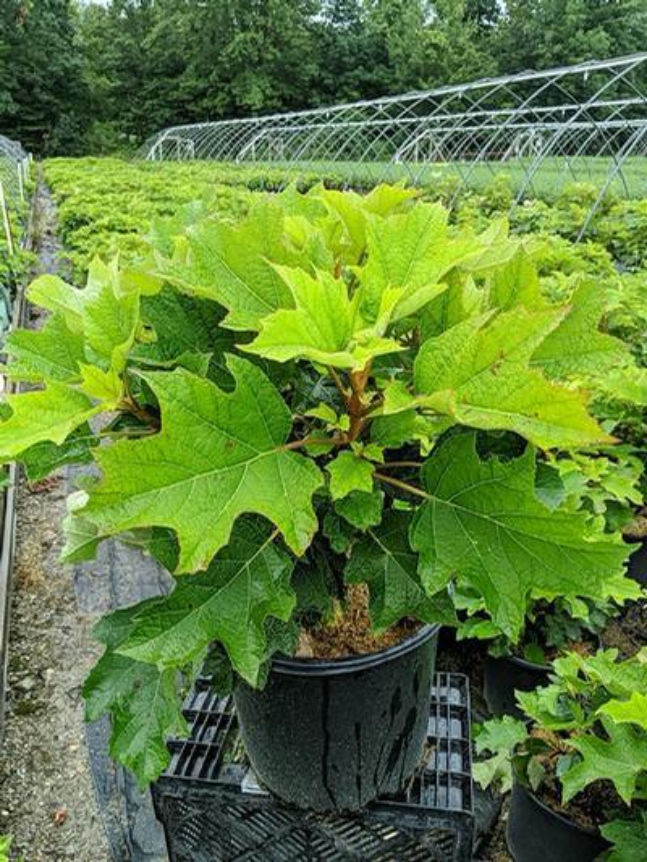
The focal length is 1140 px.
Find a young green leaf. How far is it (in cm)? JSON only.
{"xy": [209, 466], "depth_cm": 121.6}
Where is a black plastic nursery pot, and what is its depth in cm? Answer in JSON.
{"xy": [340, 723], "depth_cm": 161.4}
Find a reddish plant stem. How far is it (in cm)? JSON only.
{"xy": [401, 485], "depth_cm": 135.2}
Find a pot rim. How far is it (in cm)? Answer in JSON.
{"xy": [353, 659], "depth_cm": 156.2}
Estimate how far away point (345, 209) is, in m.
1.441
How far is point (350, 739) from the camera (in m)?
1.635
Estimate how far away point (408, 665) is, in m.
1.632
